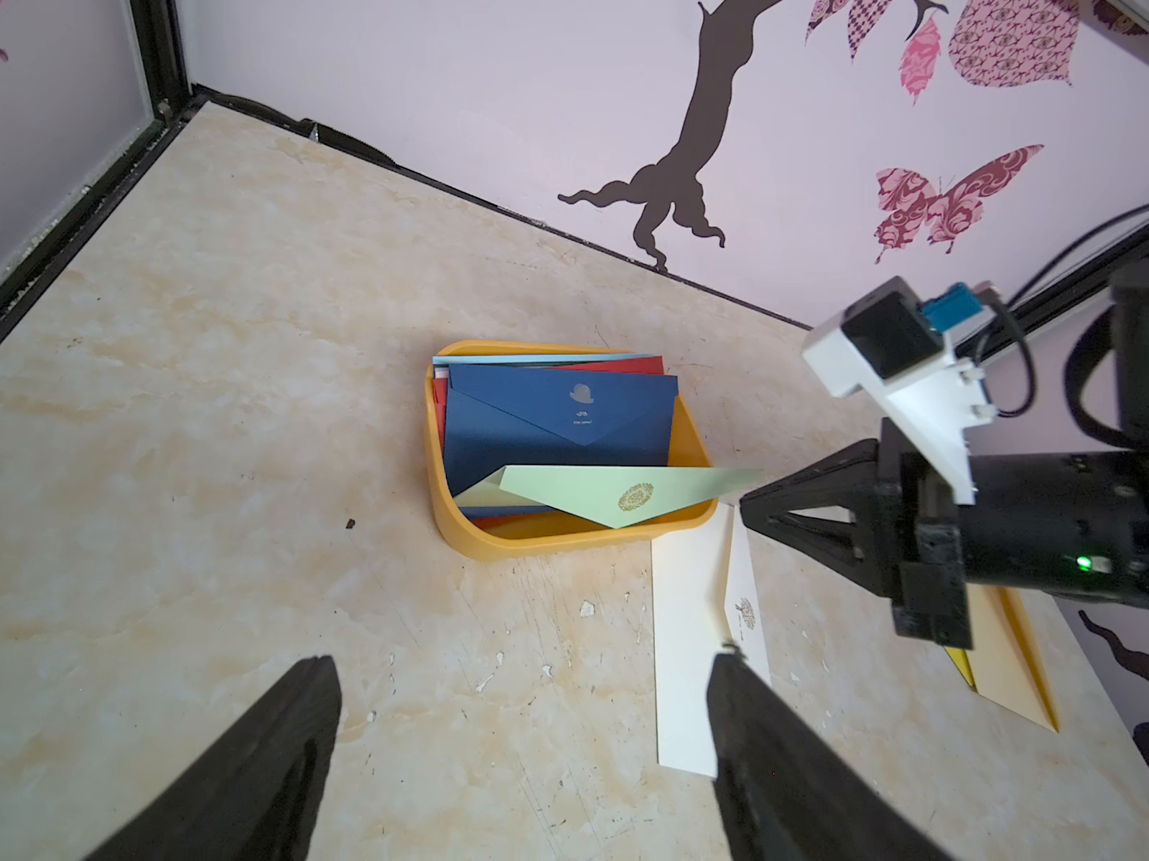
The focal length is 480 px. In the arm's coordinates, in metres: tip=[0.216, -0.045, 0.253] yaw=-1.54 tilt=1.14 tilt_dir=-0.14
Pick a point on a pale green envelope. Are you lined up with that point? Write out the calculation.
Pale green envelope: at (624, 492)
Spot straight below the gripper: (372, 757)
Offset right in the image ~ 0.127 m
Offset up in the image ~ 0.129 m
Image right, in the arm's axes = (cos(yaw), sin(yaw)) = (cos(-1.54), sin(-1.54)) = (0.031, -1.000)
Image up, in the arm's axes = (-sin(yaw), cos(yaw)) = (1.000, 0.031)
Move = offset right * image right + offset up * image up = 0.127 * (0.031, -1.000) + 0.129 * (1.000, 0.031) = (0.133, -0.123) m
Target = tip + move = (0.216, -0.045) + (0.133, -0.123) = (0.349, -0.168) m
Length of the move = sqrt(0.133**2 + (-0.123)**2) = 0.181 m
Lined up (within 0.02 m)? 0.181 >= 0.02, so no
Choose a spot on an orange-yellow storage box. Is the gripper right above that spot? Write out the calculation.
Orange-yellow storage box: at (490, 547)
Spot straight below the gripper: (372, 757)
Offset right in the image ~ 0.051 m
Offset up in the image ~ 0.103 m
Image right, in the arm's axes = (cos(yaw), sin(yaw)) = (cos(-1.54), sin(-1.54)) = (0.031, -1.000)
Image up, in the arm's axes = (-sin(yaw), cos(yaw)) = (1.000, 0.031)
Move = offset right * image right + offset up * image up = 0.051 * (0.031, -1.000) + 0.103 * (1.000, 0.031) = (0.105, -0.048) m
Target = tip + move = (0.216, -0.045) + (0.105, -0.048) = (0.321, -0.093) m
Length of the move = sqrt(0.105**2 + (-0.048)**2) = 0.115 m
Lined up (within 0.02 m)? 0.115 >= 0.02, so no
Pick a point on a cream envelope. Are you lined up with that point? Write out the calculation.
Cream envelope: at (687, 633)
Spot straight below the gripper: (372, 757)
Offset right in the image ~ 0.241 m
Offset up in the image ~ 0.081 m
Image right, in the arm's axes = (cos(yaw), sin(yaw)) = (cos(-1.54), sin(-1.54)) = (0.031, -1.000)
Image up, in the arm's axes = (-sin(yaw), cos(yaw)) = (1.000, 0.031)
Move = offset right * image right + offset up * image up = 0.241 * (0.031, -1.000) + 0.081 * (1.000, 0.031) = (0.088, -0.238) m
Target = tip + move = (0.216, -0.045) + (0.088, -0.238) = (0.304, -0.283) m
Length of the move = sqrt(0.088**2 + (-0.238)**2) = 0.254 m
Lined up (within 0.02 m)? 0.254 >= 0.02, so no
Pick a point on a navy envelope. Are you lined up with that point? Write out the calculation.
Navy envelope: at (556, 425)
Spot straight below the gripper: (372, 757)
Offset right in the image ~ 0.099 m
Offset up in the image ~ 0.196 m
Image right, in the arm's axes = (cos(yaw), sin(yaw)) = (cos(-1.54), sin(-1.54)) = (0.031, -1.000)
Image up, in the arm's axes = (-sin(yaw), cos(yaw)) = (1.000, 0.031)
Move = offset right * image right + offset up * image up = 0.099 * (0.031, -1.000) + 0.196 * (1.000, 0.031) = (0.199, -0.093) m
Target = tip + move = (0.216, -0.045) + (0.199, -0.093) = (0.415, -0.138) m
Length of the move = sqrt(0.199**2 + (-0.093)**2) = 0.220 m
Lined up (within 0.02 m)? 0.220 >= 0.02, so no
